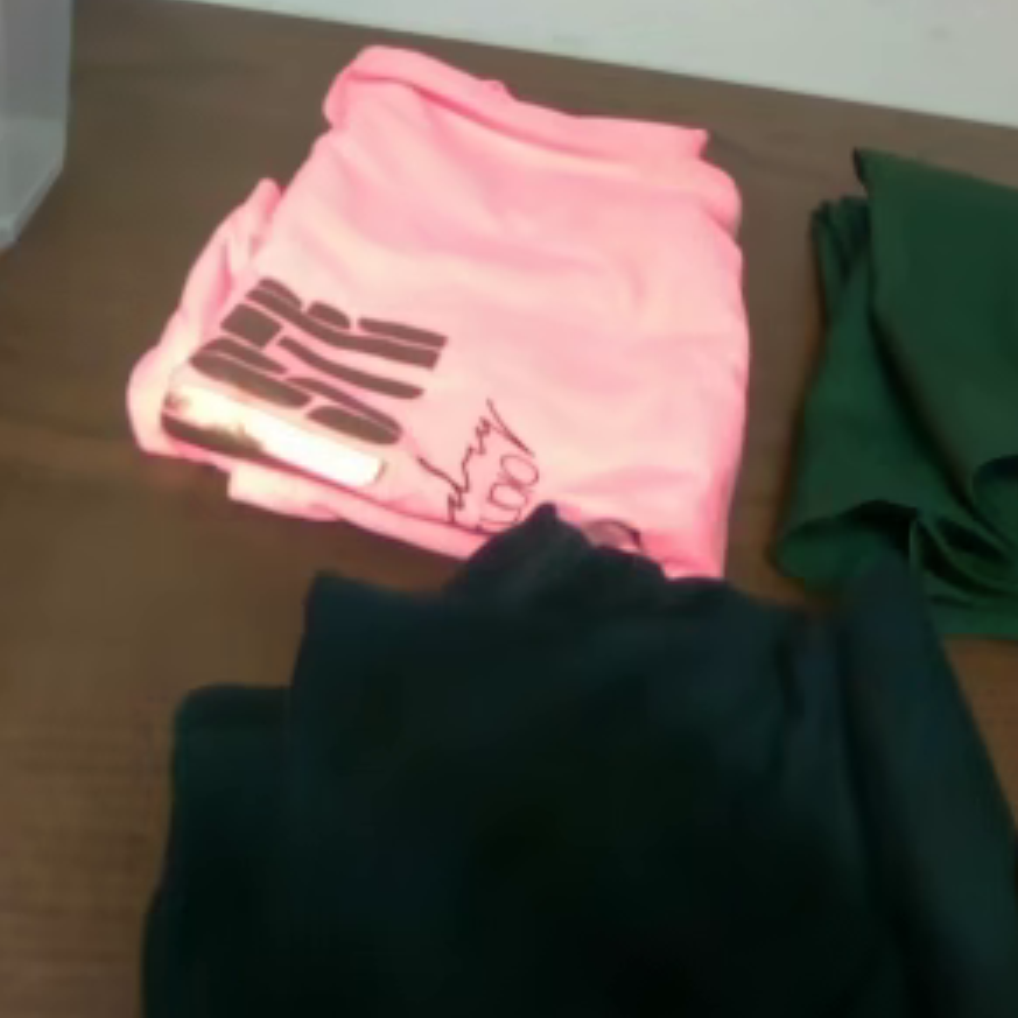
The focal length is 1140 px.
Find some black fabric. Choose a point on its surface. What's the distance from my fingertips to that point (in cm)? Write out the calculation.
Where the fingertips would meet: pixel (455, 835), depth ≈ 9.5 cm
Black fabric: pixel (596, 820), depth ≈ 24.2 cm
Forward = object depth - fingertip depth = 24.2 - 9.5 = 14.7 cm
Right of the fingertips ≈ 3.0 cm
Down from the fingertips ≈ 5.1 cm
Total distance = sqrt(forward^2 + right^2 + down^2) = sqrt(14.7^2 + 3.0^2 + 5.1^2) = 15.8 cm
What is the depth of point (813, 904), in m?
0.23
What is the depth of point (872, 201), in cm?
44.3
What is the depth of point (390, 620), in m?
0.27
